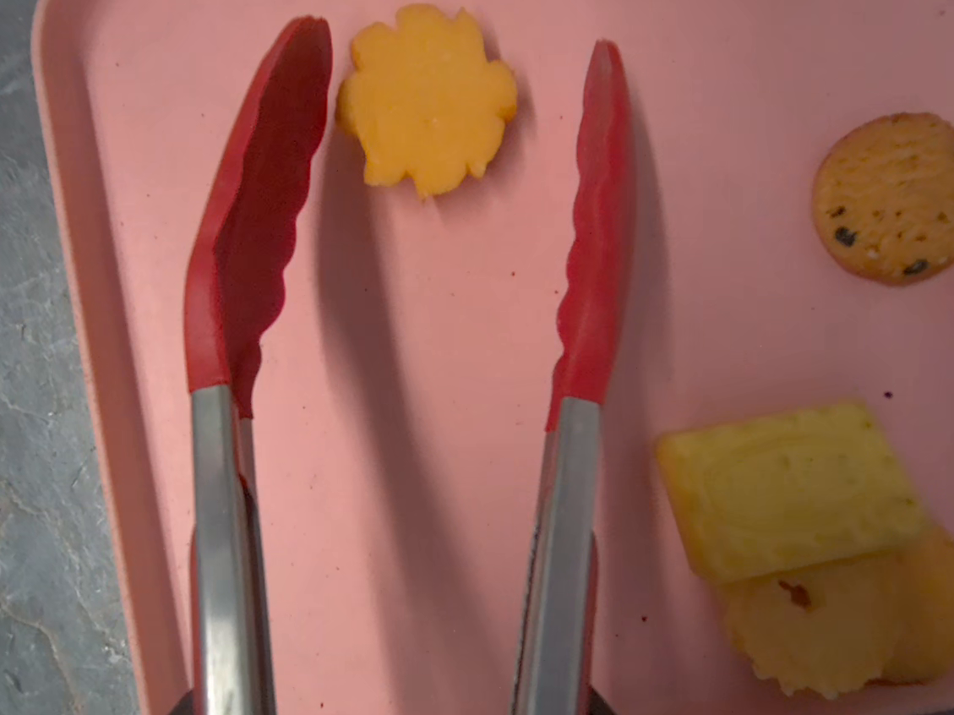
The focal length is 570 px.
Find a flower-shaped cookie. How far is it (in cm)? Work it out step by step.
Position in the image: (426, 99)
Endpoints: (391, 24), (464, 179)
Size in pixels = sqrt((464 - 391)^2 + (179 - 24)^2) = 171 px
True size ≈ 4.0 cm
Distance from the camera = focal length * true size / size in pixels = 570 * 4.0 / 171 = 13.3 cm
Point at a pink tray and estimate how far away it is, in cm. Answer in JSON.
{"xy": [384, 462], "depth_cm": 15.4}
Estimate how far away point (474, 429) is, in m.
0.154
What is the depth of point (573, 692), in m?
0.070
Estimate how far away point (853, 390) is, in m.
0.153
